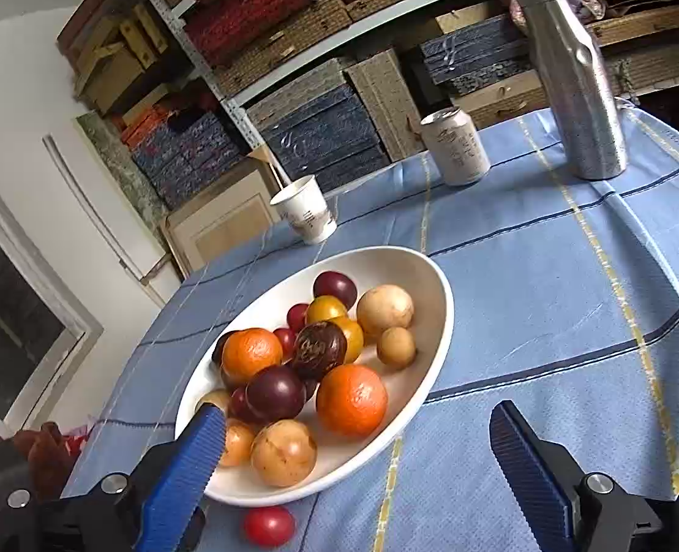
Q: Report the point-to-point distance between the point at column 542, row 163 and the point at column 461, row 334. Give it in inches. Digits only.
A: 10.5
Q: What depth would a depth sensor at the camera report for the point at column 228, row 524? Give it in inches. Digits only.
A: 8.8
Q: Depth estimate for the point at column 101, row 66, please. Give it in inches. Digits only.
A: 49.7
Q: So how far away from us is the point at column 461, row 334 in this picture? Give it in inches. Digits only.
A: 10.2
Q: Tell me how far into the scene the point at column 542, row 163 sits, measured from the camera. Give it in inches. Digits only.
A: 15.2
